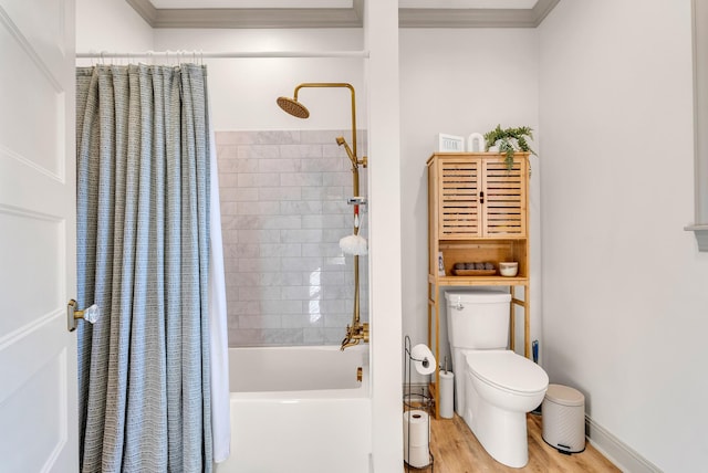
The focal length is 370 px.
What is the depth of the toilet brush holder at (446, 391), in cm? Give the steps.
Opposite edges: (446, 370), (447, 419)
Actual size: about 30.6 cm
Size in the image = sqrt((447 - 446)^2 + (419 - 370)^2) = 49 px
Depth = focal length * actual size / size in the image = 370 * 30.6 / 49 = 231.1 cm
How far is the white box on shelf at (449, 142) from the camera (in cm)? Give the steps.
Opposite edges: (438, 142), (464, 142)
Actual size: about 17.0 cm
Size in the image = 464 - 438 = 26 px
Depth = focal length * actual size / size in the image = 370 * 17.0 / 26 = 241.9 cm
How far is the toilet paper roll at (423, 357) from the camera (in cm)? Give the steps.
Opposite edges: (417, 344), (430, 374)
Actual size: about 16.0 cm
Size in the image = sqrt((430 - 417)^2 + (374 - 344)^2) = 33 px
Depth = focal length * actual size / size in the image = 370 * 16.0 / 33 = 179.4 cm
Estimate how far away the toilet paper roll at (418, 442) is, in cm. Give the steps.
Opposite edges: (416, 409), (418, 468)
Actual size: about 29.7 cm
Size in the image = sqrt((418 - 416)^2 + (468 - 409)^2) = 59 px
Depth = focal length * actual size / size in the image = 370 * 29.7 / 59 = 186.3 cm
